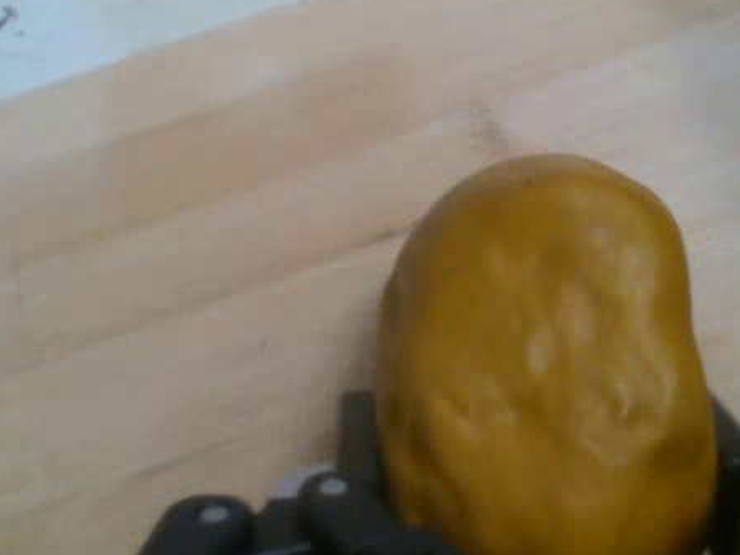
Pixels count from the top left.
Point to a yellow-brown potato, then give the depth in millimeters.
x=545, y=375, 145 millimetres
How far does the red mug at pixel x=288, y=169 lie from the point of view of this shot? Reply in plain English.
I can't spot any red mug.
